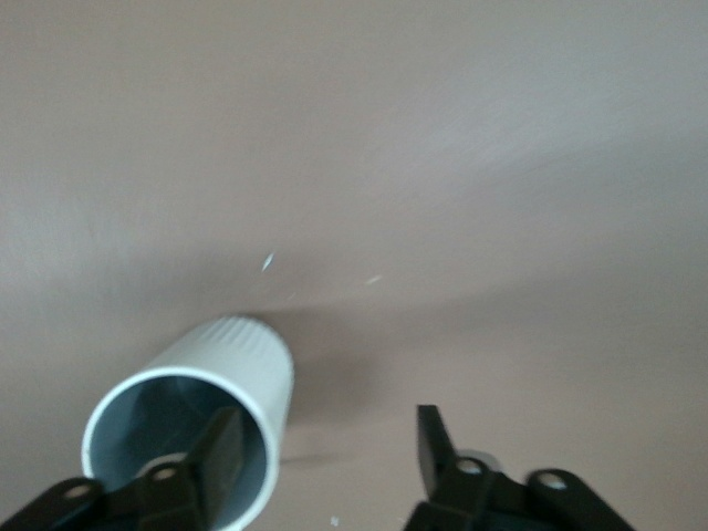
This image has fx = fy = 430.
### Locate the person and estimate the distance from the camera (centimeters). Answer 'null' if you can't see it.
null

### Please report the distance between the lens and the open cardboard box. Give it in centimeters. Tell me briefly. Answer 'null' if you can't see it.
null

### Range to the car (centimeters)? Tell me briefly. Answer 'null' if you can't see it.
null

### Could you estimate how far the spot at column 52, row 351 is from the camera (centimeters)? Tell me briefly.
It's 26.6 centimetres away.

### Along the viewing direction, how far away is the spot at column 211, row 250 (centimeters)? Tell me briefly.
The camera is 26.2 centimetres from the spot at column 211, row 250.

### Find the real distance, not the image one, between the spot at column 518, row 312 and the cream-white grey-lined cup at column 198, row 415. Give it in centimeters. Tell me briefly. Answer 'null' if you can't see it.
Straight line: 20.9 centimetres.

